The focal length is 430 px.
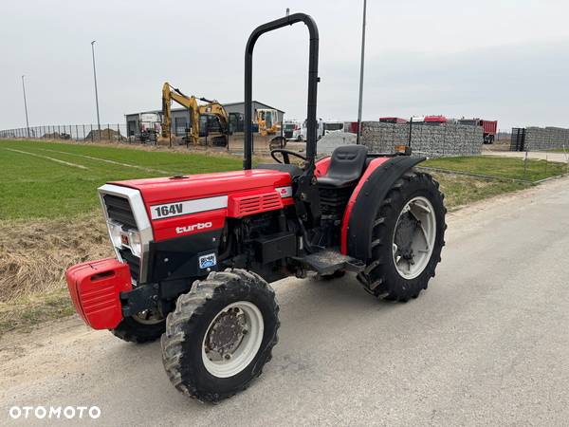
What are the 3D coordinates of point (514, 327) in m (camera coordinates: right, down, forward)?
(1.84, 0.92, 3.47)

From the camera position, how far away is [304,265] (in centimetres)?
342

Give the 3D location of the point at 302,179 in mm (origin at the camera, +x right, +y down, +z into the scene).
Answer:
(129, -248, 3193)

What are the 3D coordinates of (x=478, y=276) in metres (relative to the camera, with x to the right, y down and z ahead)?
(2.08, 0.68, 4.65)

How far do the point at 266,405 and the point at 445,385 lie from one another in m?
1.12

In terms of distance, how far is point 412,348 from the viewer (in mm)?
3164

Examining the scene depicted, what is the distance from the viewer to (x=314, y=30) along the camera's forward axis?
2959 millimetres

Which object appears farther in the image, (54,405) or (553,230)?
(553,230)

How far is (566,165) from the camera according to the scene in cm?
1850

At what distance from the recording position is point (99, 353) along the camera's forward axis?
3.12m

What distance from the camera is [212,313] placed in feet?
7.95

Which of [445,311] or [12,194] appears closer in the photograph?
[445,311]

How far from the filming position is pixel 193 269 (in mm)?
2809

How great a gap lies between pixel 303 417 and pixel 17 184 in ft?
30.9

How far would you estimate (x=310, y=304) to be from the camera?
3.98 metres

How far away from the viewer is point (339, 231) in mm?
3805

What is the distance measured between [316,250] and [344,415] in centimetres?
145

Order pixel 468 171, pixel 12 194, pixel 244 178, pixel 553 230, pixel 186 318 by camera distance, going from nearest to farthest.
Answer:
pixel 186 318 → pixel 244 178 → pixel 553 230 → pixel 12 194 → pixel 468 171

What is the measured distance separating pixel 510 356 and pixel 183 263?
7.71ft

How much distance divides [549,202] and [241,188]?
28.2ft

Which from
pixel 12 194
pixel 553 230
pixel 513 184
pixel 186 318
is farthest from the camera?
pixel 513 184

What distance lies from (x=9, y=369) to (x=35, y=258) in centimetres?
218

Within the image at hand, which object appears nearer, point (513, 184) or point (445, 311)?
point (445, 311)
